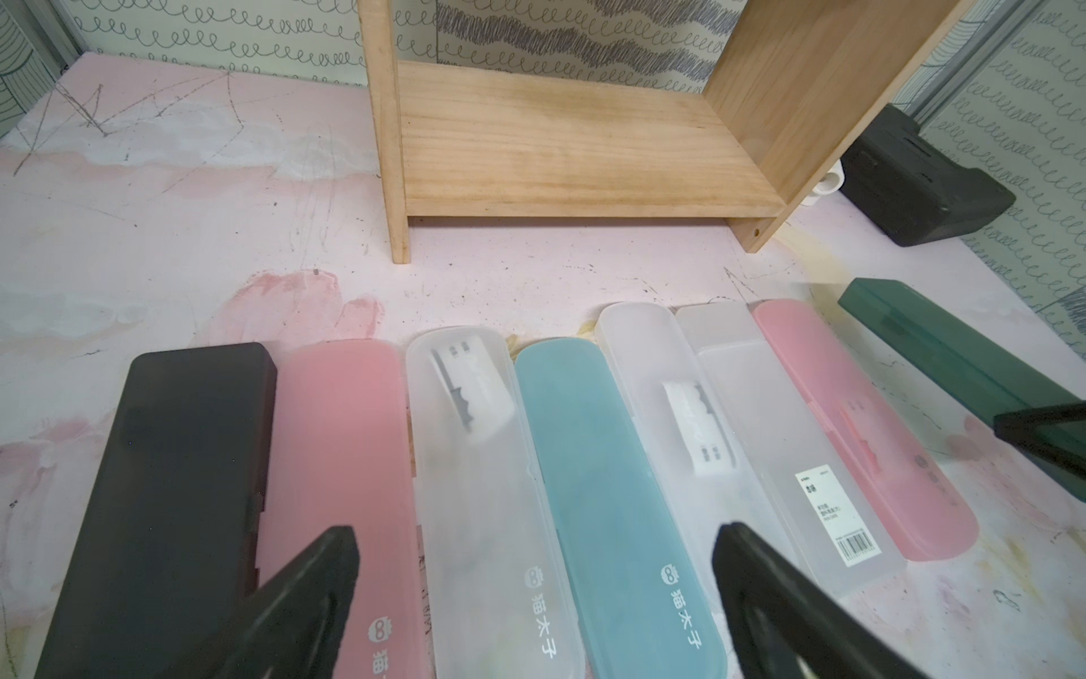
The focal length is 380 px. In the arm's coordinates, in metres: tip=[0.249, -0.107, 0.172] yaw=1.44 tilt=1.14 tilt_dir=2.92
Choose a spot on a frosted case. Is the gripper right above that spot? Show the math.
Frosted case: at (503, 614)
Spot straight below the gripper: (489, 600)
Gap right in the picture ≈ 0.008 m
Gap up in the picture ≈ -0.005 m
Picture right, in the arm's axes = (cos(yaw), sin(yaw)) = (cos(1.44), sin(1.44)) = (0.130, 0.991)
Picture up, in the arm's axes = (-sin(yaw), cos(yaw)) = (-0.991, 0.130)
Move = gap right × picture right + gap up × picture up = 0.008 × (0.130, 0.991) + (-0.005) × (-0.991, 0.130) = (0.006, 0.007) m
Target = tip + move = (0.249, -0.107) + (0.006, 0.007) = (0.255, -0.100) m
Length of the move = √(0.006² + 0.007²) = 0.009 m
Lined up (within 0.02 m)? 0.009 < 0.02, so yes
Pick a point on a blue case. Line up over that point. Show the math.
Blue case: at (650, 635)
Spot straight below the gripper: (489, 600)
Gap right in the picture ≈ 0.090 m
Gap up in the picture ≈ -0.013 m
Picture right, in the arm's axes = (cos(yaw), sin(yaw)) = (cos(1.44), sin(1.44)) = (0.130, 0.991)
Picture up, in the arm's axes = (-sin(yaw), cos(yaw)) = (-0.991, 0.130)
Move = gap right × picture right + gap up × picture up = 0.090 × (0.130, 0.991) + (-0.013) × (-0.991, 0.130) = (0.025, 0.087) m
Target = tip + move = (0.249, -0.107) + (0.025, 0.087) = (0.274, -0.020) m
Length of the move = √(0.025² + 0.087²) = 0.091 m
Already lined up (within 0.02 m)? 0.091 ≥ 0.02, so no
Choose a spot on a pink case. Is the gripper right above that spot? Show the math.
Pink case: at (922, 507)
Spot straight below the gripper: (489, 600)
Gap right in the picture ≈ 0.325 m
Gap up in the picture ≈ 0.058 m
Picture right, in the arm's axes = (cos(yaw), sin(yaw)) = (cos(1.44), sin(1.44)) = (0.130, 0.991)
Picture up, in the arm's axes = (-sin(yaw), cos(yaw)) = (-0.991, 0.130)
Move = gap right × picture right + gap up × picture up = 0.325 × (0.130, 0.991) + 0.058 × (-0.991, 0.130) = (-0.015, 0.330) m
Target = tip + move = (0.249, -0.107) + (-0.015, 0.330) = (0.234, 0.223) m
Length of the move = √((-0.015)² + 0.330²) = 0.330 m
Lined up (within 0.02 m)? 0.330 ≥ 0.02, so no
